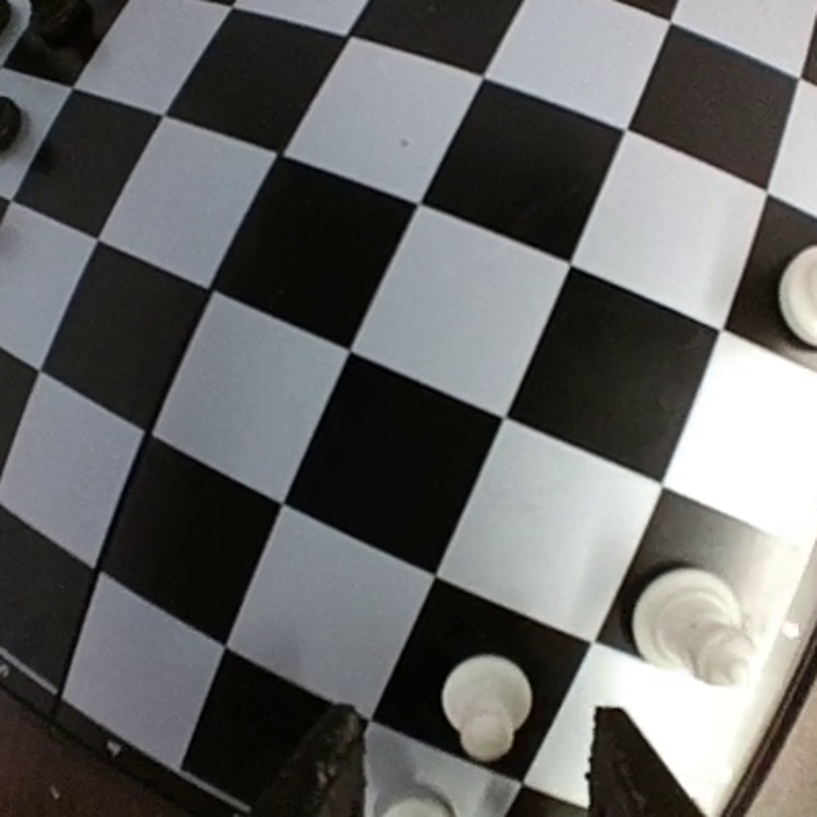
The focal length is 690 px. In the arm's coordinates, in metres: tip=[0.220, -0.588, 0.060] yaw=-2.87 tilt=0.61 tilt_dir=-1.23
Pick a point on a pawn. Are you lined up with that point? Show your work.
Pawn: pixel (490, 702)
Going straight down, the gripper lands at: (485, 698)
Gap right in the picture ≈ 0.001 m
Gap up in the picture ≈ -0.001 m
Picture right, in the arm's axes = (cos(yaw), sin(yaw)) = (cos(-2.87), sin(-2.87)) = (-0.963, -0.268)
Picture up, in the arm's axes = (-sin(yaw), cos(yaw)) = (0.268, -0.963)
Move = gap right * picture right + gap up * picture up = 0.001 * (-0.963, -0.268) + (-0.001) * (0.268, -0.963) = (-0.001, 0.001) m
Target = tip + move = (0.220, -0.588) + (-0.001, 0.001) = (0.219, -0.587) m
Distance to move = sqrt((-0.001)^2 + 0.001^2) = 0.001 m
Lined up (within 0.02 m)? 0.001 < 0.02, so yes
